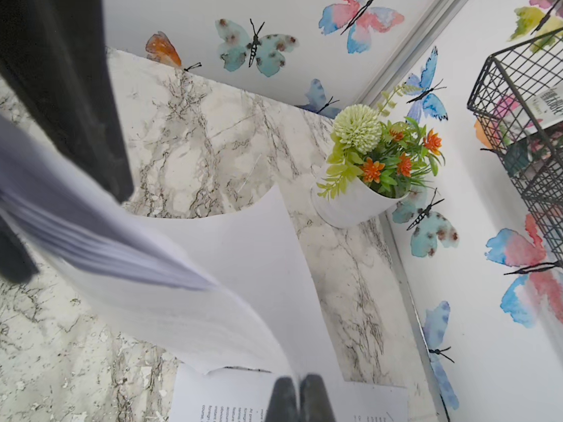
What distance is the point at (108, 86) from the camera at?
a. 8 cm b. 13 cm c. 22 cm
a. 8 cm
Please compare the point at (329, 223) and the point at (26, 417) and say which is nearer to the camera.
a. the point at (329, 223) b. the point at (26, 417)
b. the point at (26, 417)
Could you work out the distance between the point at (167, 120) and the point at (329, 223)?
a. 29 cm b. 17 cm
a. 29 cm
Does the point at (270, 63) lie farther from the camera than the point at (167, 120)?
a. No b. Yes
b. Yes
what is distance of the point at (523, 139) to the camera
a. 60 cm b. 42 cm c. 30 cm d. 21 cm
c. 30 cm
